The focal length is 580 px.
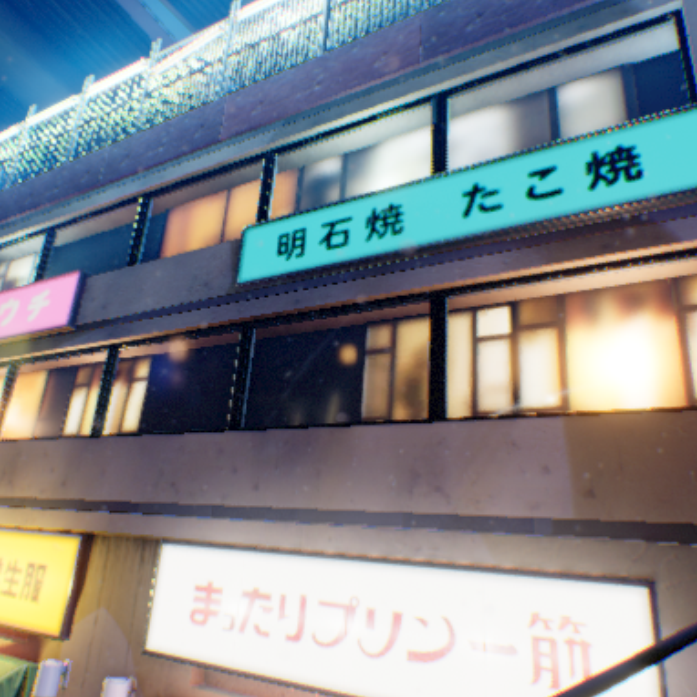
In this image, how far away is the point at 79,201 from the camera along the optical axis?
11.2 m

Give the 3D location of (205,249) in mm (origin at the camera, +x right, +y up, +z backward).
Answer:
(-2286, 1560, -8961)

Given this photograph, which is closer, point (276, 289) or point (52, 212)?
point (276, 289)

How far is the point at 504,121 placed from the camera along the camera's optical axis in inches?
320

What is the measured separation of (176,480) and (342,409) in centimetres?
241

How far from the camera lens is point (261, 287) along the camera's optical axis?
26.7 ft

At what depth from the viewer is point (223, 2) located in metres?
21.6

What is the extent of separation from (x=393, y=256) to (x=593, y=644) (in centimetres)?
445

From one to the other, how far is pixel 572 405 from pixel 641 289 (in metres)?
1.44

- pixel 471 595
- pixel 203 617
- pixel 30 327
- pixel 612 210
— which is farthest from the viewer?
pixel 30 327

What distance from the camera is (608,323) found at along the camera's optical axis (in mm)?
6599

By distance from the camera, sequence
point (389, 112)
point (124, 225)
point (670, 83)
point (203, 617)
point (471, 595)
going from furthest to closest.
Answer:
point (124, 225) > point (389, 112) > point (670, 83) > point (203, 617) > point (471, 595)

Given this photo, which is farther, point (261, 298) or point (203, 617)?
point (261, 298)

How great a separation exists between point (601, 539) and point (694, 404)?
1688 millimetres

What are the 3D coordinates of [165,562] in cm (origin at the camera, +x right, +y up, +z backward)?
(-240, -278, -729)

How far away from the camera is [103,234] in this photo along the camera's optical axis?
1154 cm

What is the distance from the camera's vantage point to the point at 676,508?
520cm

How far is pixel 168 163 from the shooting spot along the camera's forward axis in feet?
33.6

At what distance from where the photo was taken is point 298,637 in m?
6.22

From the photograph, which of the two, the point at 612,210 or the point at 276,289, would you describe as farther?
the point at 276,289

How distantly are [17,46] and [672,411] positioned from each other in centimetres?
2725

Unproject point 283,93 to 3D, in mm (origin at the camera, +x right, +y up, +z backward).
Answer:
(-1097, 4114, -9410)

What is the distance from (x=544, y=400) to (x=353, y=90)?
5.28 m
